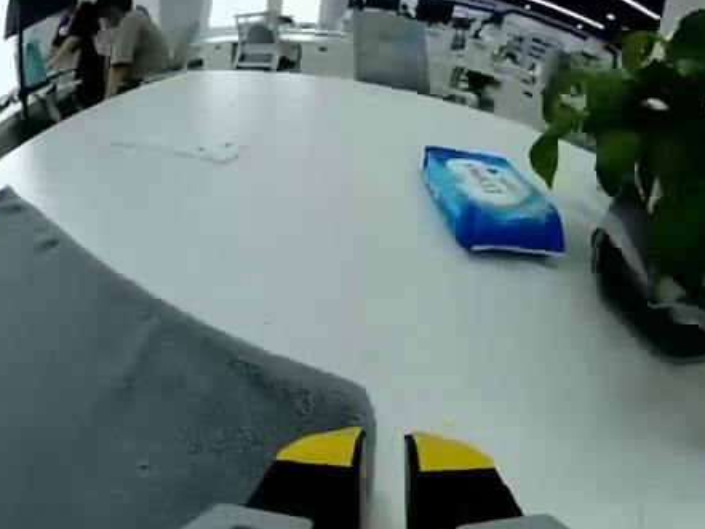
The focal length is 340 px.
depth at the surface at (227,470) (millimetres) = 130
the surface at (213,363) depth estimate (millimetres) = 174
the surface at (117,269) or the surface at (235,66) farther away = surface at (235,66)
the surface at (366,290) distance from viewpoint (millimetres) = 233
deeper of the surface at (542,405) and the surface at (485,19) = surface at (485,19)
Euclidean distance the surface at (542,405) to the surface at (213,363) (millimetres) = 195
